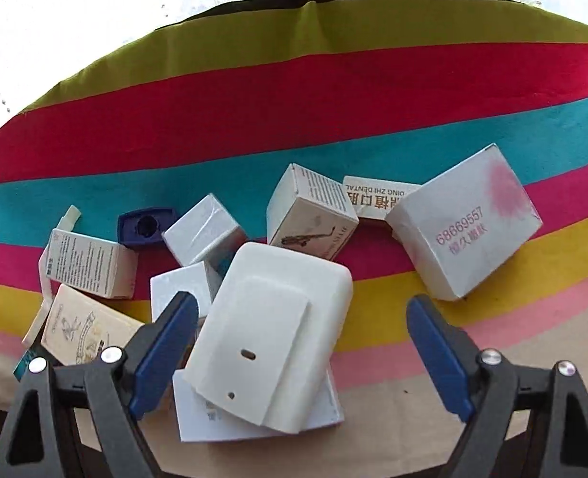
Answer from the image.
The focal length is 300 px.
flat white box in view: yes
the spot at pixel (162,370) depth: 8 centimetres
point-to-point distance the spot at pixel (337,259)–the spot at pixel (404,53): 16 centimetres
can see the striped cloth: yes
